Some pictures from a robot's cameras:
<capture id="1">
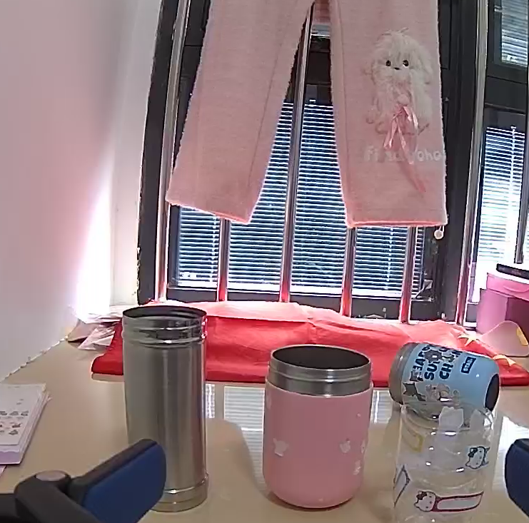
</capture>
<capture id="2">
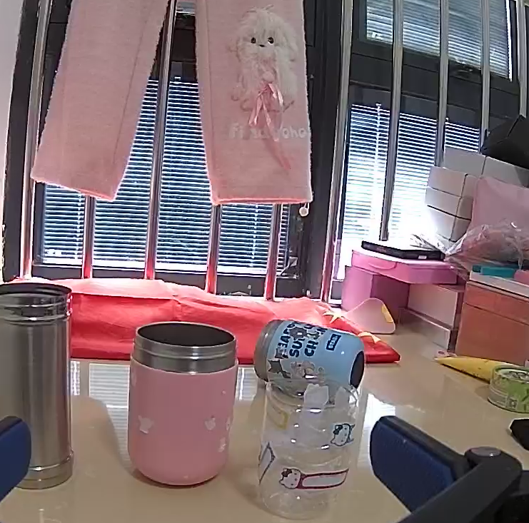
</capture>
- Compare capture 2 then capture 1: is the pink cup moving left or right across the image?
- Right
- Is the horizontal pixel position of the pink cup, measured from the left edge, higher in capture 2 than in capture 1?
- No
